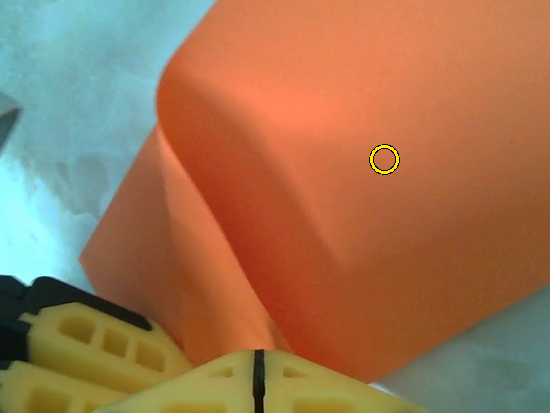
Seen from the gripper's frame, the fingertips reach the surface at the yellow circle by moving 2.7 cm to the right, 4.5 cm up and 1.6 cm forward.
